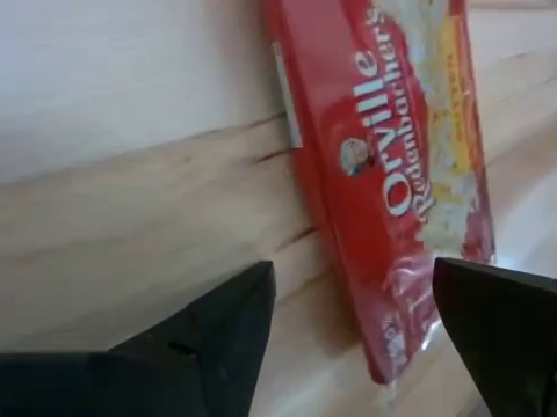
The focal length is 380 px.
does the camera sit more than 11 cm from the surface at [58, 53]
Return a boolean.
false

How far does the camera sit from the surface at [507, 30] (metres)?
0.188

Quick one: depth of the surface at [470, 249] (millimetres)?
160

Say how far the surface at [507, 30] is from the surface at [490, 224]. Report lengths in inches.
4.1

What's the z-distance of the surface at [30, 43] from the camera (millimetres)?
70

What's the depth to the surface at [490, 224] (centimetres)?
17.4

